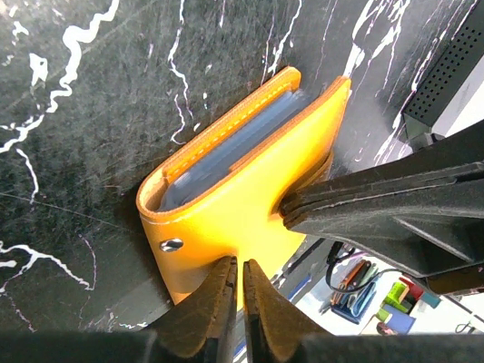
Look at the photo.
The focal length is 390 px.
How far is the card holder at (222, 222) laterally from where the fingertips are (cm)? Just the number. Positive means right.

-0.4

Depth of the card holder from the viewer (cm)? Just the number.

12.0

